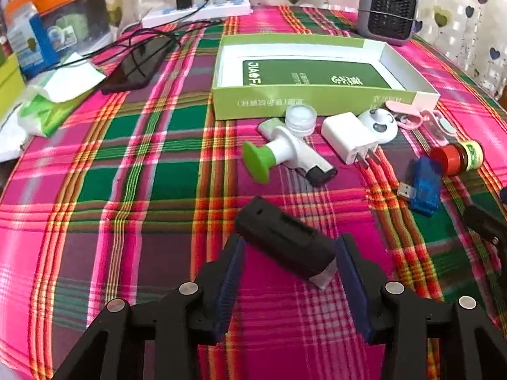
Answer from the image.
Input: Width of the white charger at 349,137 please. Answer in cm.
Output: Probably around 4.4 cm.
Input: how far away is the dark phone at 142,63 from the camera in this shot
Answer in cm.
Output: I'd estimate 28.9 cm.
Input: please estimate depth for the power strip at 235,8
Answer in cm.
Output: About 45.8 cm.
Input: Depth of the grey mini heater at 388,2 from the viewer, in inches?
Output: 13.9 in or so.
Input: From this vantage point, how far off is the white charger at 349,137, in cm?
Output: It's about 19.4 cm away.
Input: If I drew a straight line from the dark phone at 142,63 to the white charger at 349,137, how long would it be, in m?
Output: About 0.301 m, straight-line.
